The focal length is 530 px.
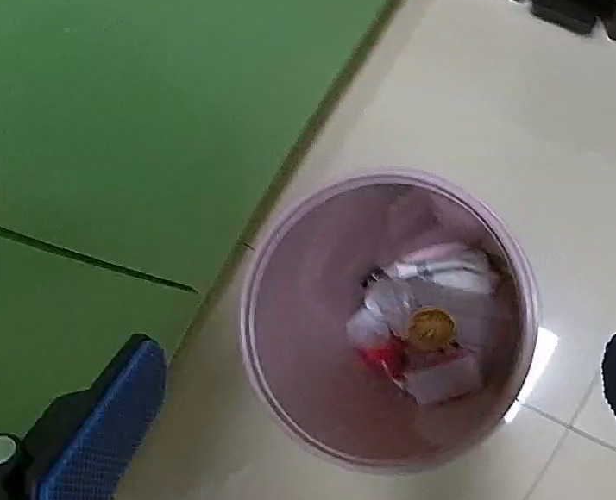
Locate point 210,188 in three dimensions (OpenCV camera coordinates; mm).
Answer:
(-103, -63, 554)

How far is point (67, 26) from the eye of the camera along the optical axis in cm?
30.7

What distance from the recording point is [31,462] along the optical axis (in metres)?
0.073

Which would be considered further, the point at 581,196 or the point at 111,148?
the point at 581,196

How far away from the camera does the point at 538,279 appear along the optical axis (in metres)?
0.586

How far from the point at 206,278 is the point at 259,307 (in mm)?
258

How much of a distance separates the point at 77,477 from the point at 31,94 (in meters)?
0.310

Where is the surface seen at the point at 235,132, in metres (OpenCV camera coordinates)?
(-0.076, -0.121, 0.542)

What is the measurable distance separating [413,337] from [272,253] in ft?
0.654

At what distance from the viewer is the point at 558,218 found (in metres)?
0.590

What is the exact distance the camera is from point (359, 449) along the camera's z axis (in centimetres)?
36.4

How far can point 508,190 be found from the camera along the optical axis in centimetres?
61.7

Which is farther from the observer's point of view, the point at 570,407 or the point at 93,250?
the point at 570,407

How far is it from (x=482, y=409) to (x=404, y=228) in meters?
0.190

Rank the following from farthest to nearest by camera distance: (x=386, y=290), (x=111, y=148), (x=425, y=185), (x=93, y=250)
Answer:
(x=386, y=290) > (x=93, y=250) > (x=111, y=148) > (x=425, y=185)

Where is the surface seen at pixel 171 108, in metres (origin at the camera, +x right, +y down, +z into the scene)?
(-0.121, -0.120, 0.442)

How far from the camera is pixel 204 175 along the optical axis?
53.5 centimetres

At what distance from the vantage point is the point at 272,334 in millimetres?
412

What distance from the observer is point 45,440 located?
79mm

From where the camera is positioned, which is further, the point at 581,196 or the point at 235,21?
the point at 581,196

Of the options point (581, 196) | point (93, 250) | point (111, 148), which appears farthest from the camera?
point (581, 196)

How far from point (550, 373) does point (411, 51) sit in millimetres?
466

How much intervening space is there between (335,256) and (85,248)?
222 mm
